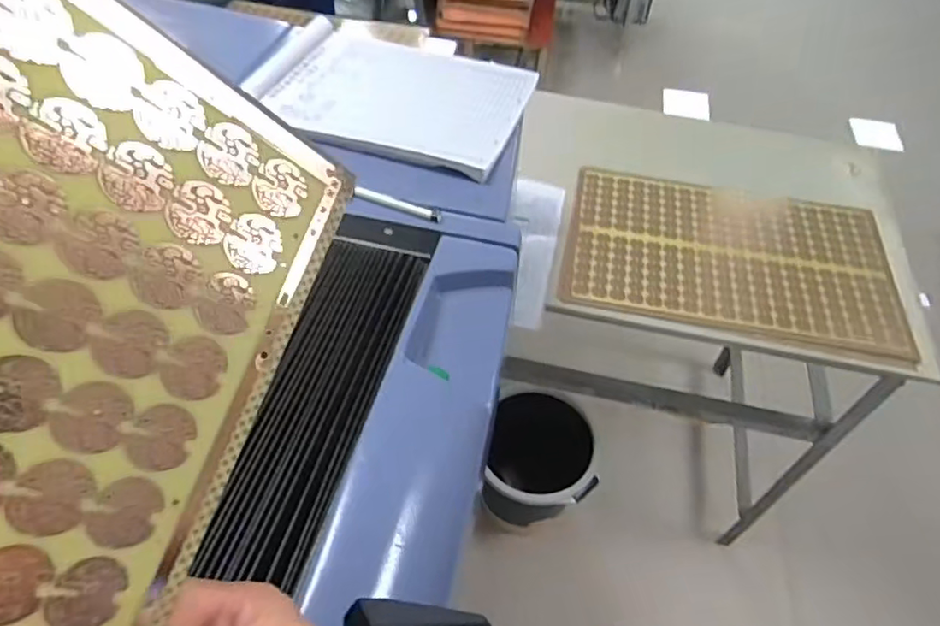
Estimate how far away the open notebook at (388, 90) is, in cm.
70.5
